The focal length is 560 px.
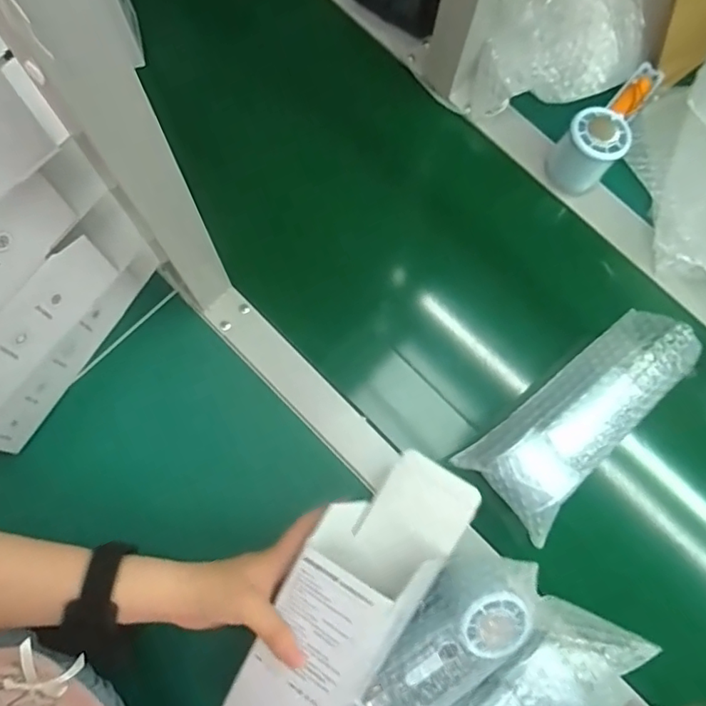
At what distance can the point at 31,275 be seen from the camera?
404 mm

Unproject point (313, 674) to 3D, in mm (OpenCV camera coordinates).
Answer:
(-27, 220, 376)

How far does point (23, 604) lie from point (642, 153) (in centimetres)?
66.8

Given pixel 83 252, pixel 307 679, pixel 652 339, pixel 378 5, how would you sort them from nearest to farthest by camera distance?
pixel 307 679 → pixel 83 252 → pixel 652 339 → pixel 378 5

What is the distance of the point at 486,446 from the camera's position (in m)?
0.491

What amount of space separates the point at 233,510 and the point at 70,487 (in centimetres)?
14.8

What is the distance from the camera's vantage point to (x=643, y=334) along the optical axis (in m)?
0.487

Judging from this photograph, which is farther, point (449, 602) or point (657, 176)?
point (657, 176)

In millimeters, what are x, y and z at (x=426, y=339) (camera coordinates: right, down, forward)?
(176, -32, 1376)

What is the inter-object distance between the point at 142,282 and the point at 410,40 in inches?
15.43

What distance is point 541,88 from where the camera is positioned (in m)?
0.598

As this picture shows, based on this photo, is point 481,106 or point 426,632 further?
point 481,106

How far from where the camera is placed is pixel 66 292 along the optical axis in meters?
0.440

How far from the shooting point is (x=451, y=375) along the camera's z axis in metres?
1.374

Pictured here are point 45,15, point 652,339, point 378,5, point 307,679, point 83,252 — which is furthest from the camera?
point 378,5

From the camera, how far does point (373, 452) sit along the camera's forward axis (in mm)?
526

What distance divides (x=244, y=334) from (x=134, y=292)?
4.52 inches

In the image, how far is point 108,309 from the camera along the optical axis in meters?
0.520

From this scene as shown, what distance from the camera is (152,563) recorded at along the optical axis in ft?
1.280

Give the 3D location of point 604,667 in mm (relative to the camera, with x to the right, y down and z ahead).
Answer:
(192, 241, 429)

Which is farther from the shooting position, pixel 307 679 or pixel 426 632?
pixel 426 632

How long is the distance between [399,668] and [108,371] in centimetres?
36.8

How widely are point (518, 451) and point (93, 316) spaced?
0.394 metres
